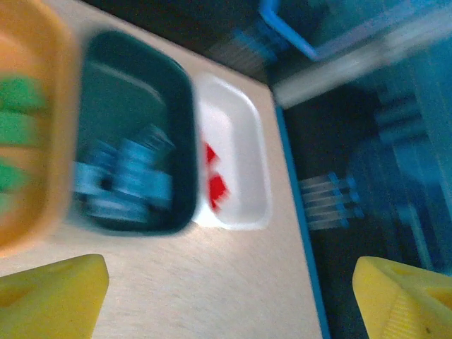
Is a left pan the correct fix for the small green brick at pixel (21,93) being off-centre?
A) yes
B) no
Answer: A)
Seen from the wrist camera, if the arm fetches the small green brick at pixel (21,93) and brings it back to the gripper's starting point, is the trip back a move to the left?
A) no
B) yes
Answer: A)
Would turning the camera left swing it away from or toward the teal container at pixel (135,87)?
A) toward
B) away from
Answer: A)
